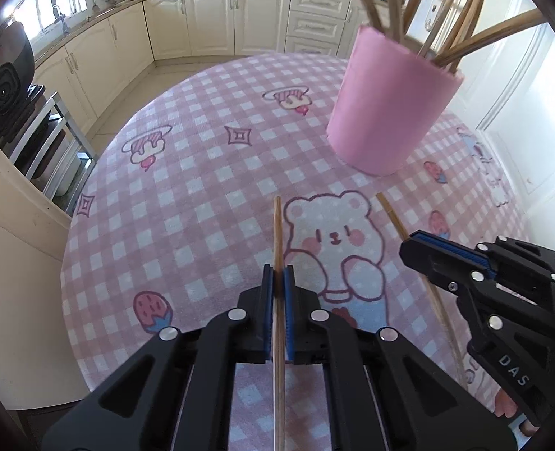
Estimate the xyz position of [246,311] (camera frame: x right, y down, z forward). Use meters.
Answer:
(-0.012, 0.033, 0.081)

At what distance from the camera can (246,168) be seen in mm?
163

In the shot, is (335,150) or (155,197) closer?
(155,197)

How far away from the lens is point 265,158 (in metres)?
0.17

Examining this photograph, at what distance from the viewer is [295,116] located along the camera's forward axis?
192 millimetres

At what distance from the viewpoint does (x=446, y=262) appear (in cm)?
8.7

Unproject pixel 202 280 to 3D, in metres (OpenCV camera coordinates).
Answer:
(-0.046, 0.034, 0.128)

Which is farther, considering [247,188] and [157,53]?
[157,53]

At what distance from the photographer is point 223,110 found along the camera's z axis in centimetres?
19.0

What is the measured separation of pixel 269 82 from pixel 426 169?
0.642ft

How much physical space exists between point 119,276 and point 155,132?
135 mm

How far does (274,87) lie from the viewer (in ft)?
0.69

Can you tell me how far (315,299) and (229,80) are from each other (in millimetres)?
246

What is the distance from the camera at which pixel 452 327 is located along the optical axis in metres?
0.12

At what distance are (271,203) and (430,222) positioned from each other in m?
0.14

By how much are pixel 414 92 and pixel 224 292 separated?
0.17 m

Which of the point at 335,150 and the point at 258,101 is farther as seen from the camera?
the point at 258,101

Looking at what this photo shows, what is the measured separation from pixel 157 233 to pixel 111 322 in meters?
0.07

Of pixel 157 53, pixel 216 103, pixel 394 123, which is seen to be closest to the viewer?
pixel 394 123

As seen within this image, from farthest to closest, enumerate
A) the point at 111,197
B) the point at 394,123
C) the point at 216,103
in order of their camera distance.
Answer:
the point at 216,103 > the point at 111,197 > the point at 394,123

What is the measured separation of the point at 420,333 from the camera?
12.1 centimetres

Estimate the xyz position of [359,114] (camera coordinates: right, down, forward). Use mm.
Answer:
(57, -77, 132)

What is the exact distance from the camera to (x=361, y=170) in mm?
171
